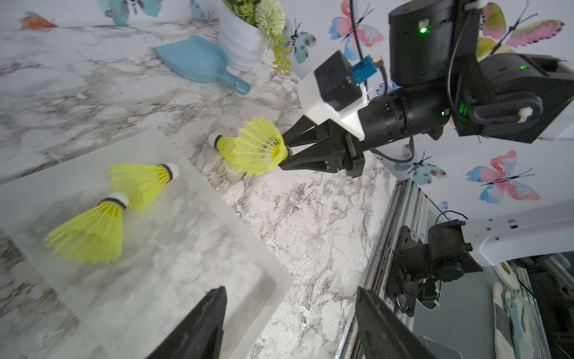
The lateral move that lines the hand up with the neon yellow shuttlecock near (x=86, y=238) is 9 inches to the left.
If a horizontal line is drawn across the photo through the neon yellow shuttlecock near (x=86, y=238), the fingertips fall below it.
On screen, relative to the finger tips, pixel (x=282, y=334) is lower.
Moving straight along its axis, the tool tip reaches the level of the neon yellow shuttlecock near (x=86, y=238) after 4 inches.
